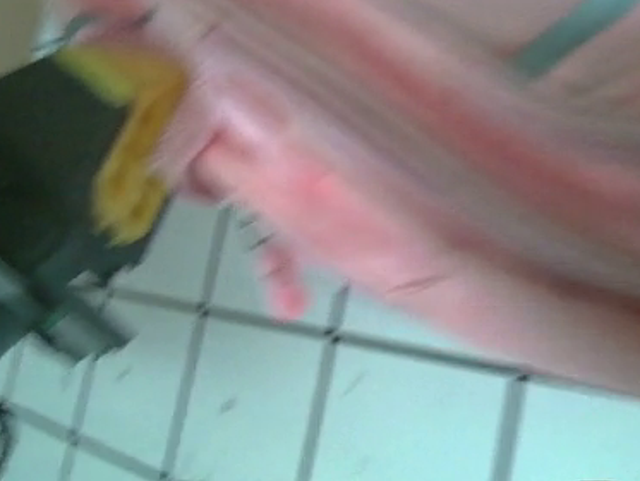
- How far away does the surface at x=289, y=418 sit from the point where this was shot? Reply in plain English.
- The camera sees the surface at x=289, y=418 at a depth of 33.9 centimetres.
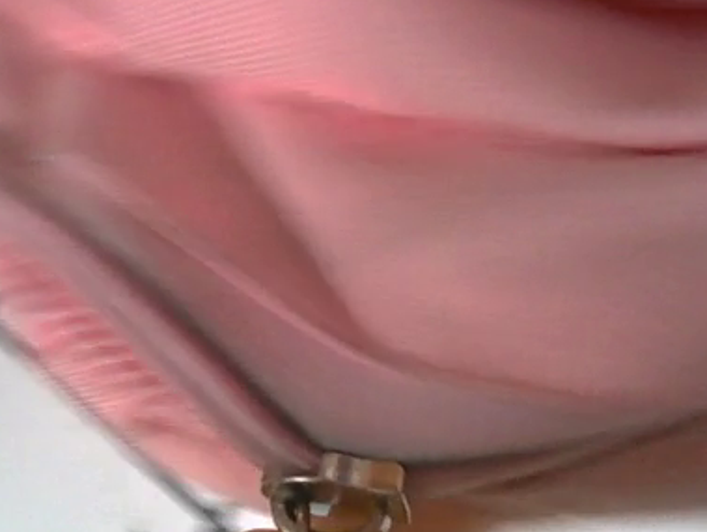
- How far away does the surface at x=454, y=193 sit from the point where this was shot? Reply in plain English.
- The camera sees the surface at x=454, y=193 at a depth of 14.7 centimetres.
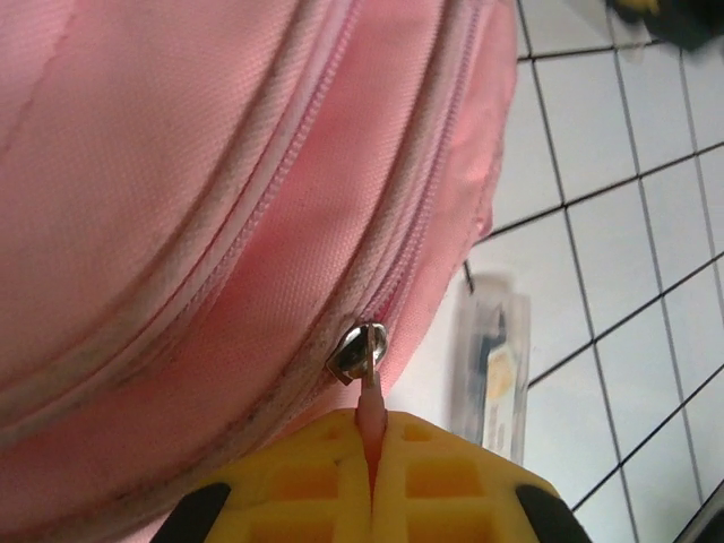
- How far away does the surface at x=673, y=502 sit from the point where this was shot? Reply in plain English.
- The camera sees the surface at x=673, y=502 at a depth of 37.3 centimetres.
